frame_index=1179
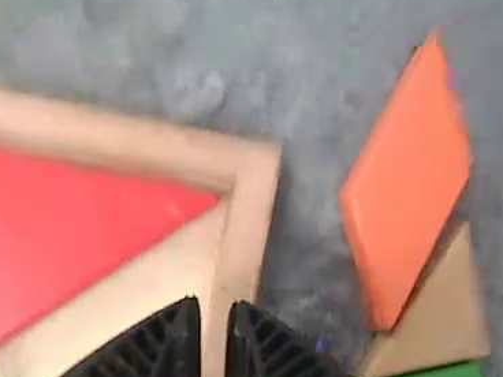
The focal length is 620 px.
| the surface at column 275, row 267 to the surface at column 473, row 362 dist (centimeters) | 6 |
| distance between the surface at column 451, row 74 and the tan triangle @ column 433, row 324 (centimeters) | 7 |
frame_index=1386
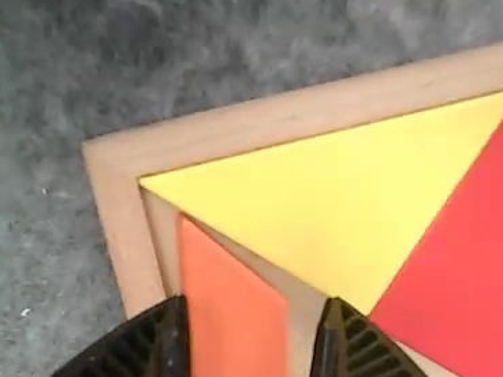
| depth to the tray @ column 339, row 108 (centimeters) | 15 |
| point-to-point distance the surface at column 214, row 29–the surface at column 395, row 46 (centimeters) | 5 |
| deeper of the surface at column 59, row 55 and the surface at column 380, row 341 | surface at column 59, row 55 |
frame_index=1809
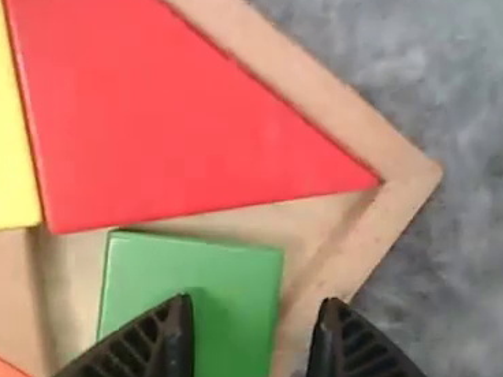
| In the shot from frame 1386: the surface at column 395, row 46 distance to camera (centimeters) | 16 |
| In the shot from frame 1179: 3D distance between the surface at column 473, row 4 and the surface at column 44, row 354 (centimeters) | 15 |
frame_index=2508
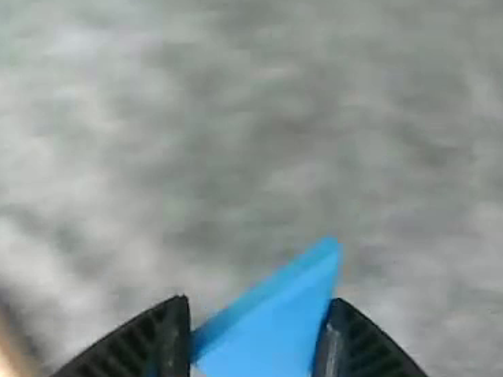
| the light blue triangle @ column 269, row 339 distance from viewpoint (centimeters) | 11 |
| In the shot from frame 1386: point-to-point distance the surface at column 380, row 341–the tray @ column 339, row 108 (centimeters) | 6 |
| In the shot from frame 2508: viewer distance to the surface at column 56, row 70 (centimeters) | 12 |
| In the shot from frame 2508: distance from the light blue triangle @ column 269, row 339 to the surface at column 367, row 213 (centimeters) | 3 |
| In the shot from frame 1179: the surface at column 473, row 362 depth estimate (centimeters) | 16 |
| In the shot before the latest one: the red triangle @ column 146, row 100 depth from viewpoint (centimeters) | 12 |
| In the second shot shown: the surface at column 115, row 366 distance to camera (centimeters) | 10 |
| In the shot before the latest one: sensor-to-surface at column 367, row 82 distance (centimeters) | 14 |
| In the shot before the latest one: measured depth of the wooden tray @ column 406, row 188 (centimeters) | 14 |
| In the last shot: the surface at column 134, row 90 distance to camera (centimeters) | 12 |
